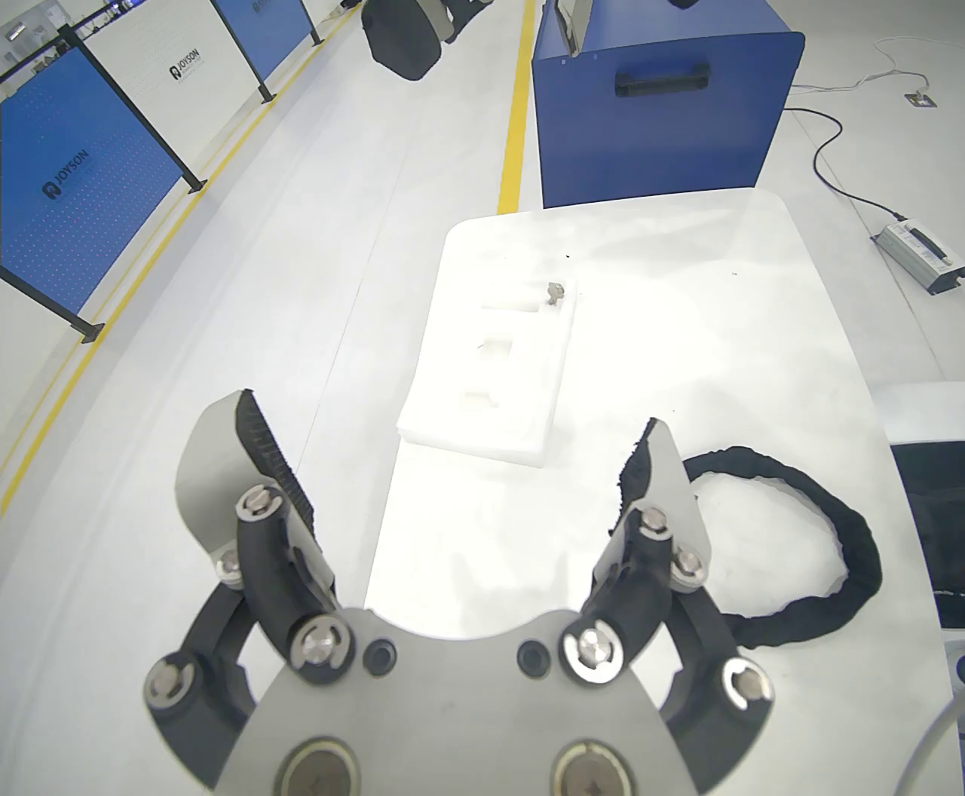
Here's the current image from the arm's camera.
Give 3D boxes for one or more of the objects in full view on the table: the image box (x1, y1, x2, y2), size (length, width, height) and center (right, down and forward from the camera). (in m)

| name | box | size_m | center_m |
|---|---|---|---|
| white foam tray | [397, 277, 577, 467] | [0.297, 0.216, 0.040] | [0.011, -0.052, 0.534] |

